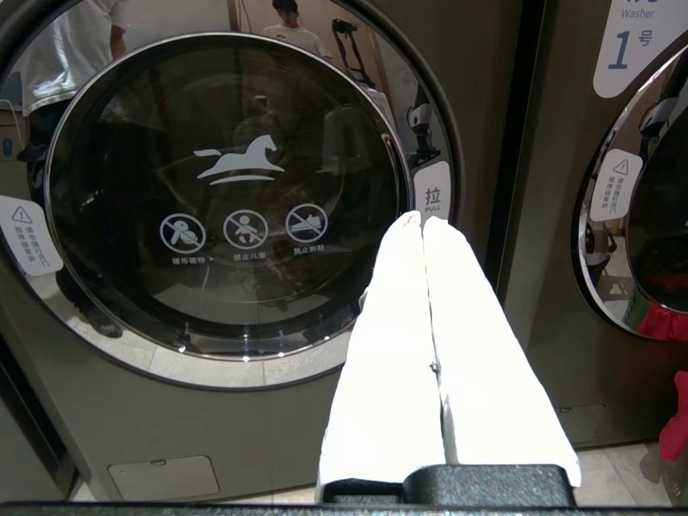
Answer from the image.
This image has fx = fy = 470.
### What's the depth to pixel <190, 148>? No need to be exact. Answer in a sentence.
Measured from the camera, pixel <190, 148> is 55 centimetres away.

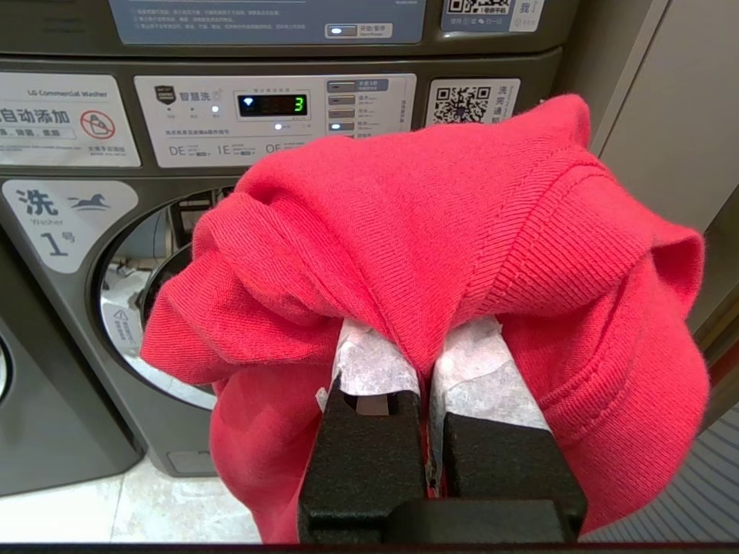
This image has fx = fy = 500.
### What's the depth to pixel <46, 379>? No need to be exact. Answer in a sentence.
Measured from the camera, pixel <46, 379> is 88 centimetres away.

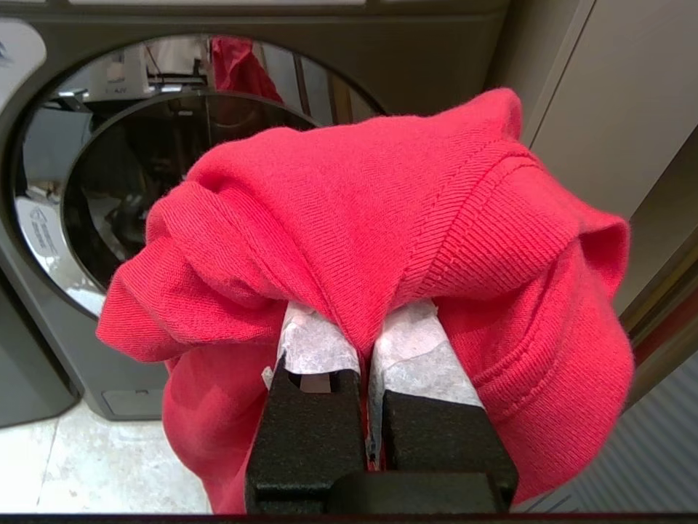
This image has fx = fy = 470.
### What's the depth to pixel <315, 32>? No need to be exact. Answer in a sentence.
Measured from the camera, pixel <315, 32> is 49 centimetres away.

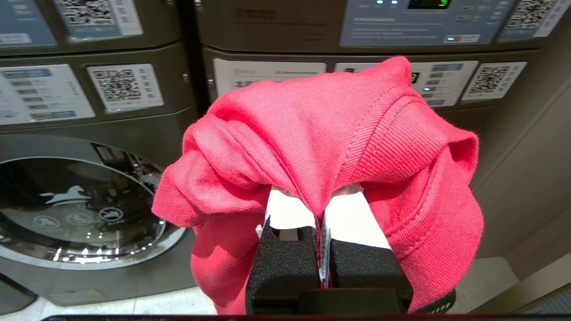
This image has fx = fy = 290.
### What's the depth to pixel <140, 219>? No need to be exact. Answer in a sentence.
Measured from the camera, pixel <140, 219> is 82 centimetres away.

